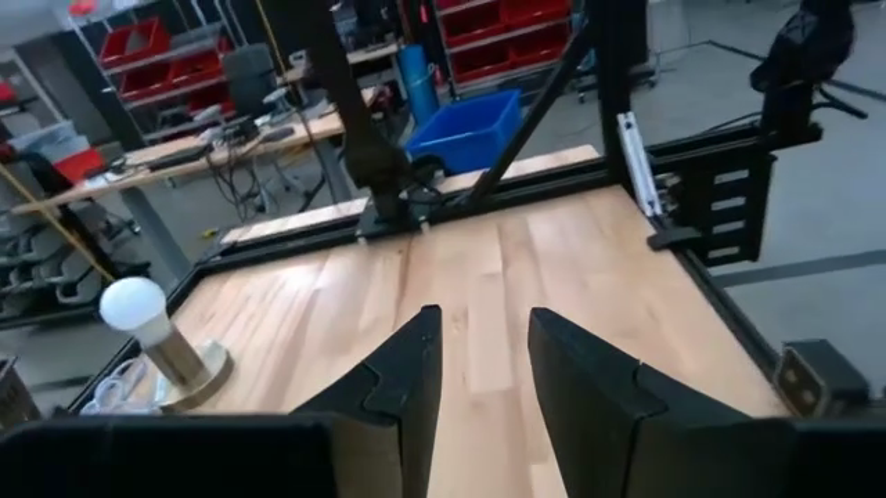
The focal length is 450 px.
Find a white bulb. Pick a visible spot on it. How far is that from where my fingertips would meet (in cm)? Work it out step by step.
Where the fingertips would meet: pixel (488, 331), depth ≈ 11.0 cm
White bulb: pixel (133, 298), depth ≈ 46.8 cm
Forward = object depth - fingertip depth = 46.8 - 11.0 = 35.8 cm
Right of the fingertips ≈ -34.0 cm
Down from the fingertips ≈ 2.8 cm
Straight-line distance = sqrt(forward^2 + right^2 + down^2) = sqrt(35.8^2 + (-34.0)^2 + 2.8^2) = 49.5 cm
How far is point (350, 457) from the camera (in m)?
0.04
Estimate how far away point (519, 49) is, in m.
4.00
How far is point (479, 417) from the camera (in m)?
0.39
